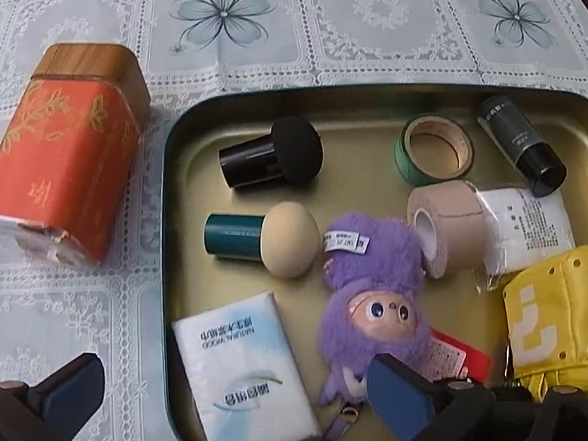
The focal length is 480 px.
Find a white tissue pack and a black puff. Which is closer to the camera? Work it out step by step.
White tissue pack: at (241, 374), depth: about 21.6 cm
Black puff: at (296, 144), depth: about 25.4 cm
Comparison: 21.6 < 25.4
Closer: white tissue pack
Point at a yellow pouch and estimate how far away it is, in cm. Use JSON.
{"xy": [561, 323], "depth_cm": 18.6}
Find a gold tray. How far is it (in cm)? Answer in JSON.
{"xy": [356, 96], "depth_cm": 27.3}
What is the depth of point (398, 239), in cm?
23.6
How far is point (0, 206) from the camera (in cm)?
22.0
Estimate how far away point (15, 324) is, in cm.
26.3
